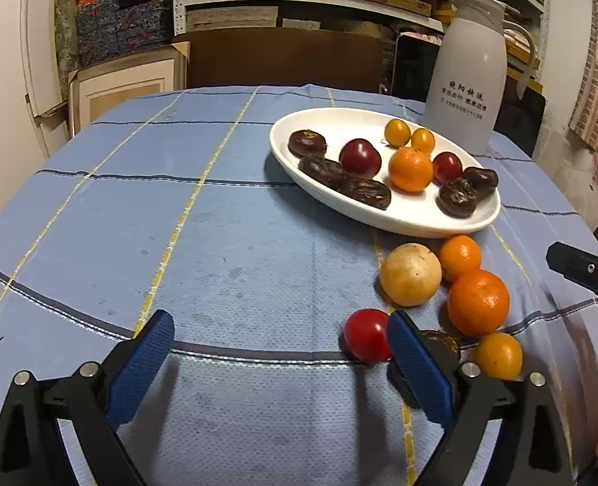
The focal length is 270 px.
the spot at pixel x=317, y=365-to-white thermos jug at x=466, y=76 depth gap: 175 mm
the blue checked cloth at x=194, y=235 depth: 200 mm
the spot at pixel x=317, y=438 distance from viewpoint: 110 mm
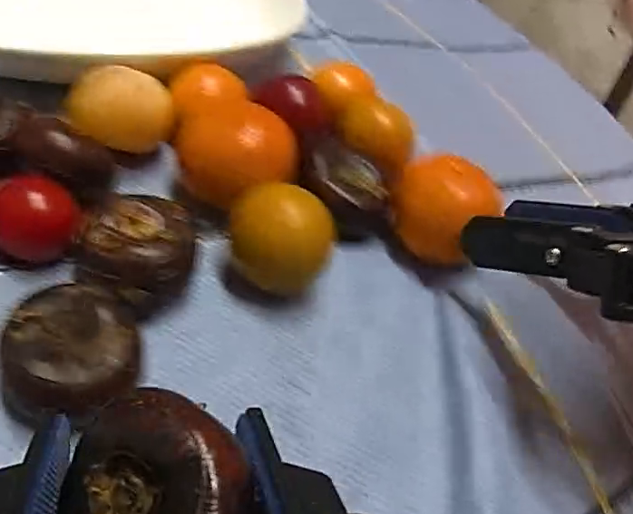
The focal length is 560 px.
the spot at pixel x=403, y=169 depth: 253 mm
the dark chestnut at x=154, y=502 distance from viewpoint: 88 mm
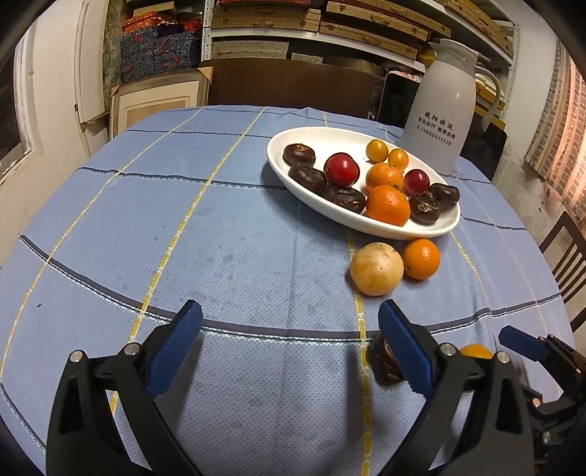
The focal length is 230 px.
the spot at pixel x=438, y=359 depth: 62 mm
the pale yellow fruit at x=376, y=268 distance from viewpoint: 151 mm
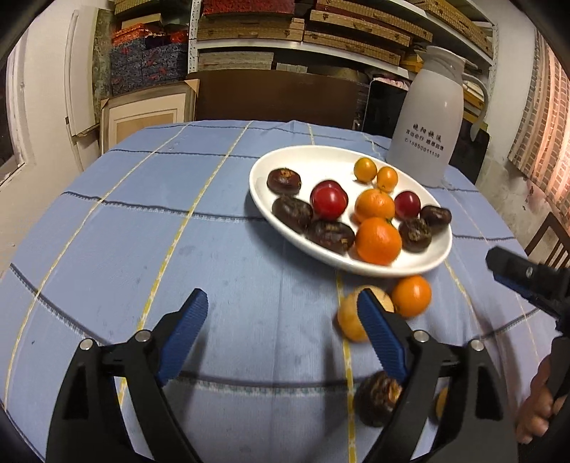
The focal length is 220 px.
the red tomato at x=328, y=203 depth: 191 mm
the tall white thermos jug at x=431, y=118 distance from viewpoint: 294 mm
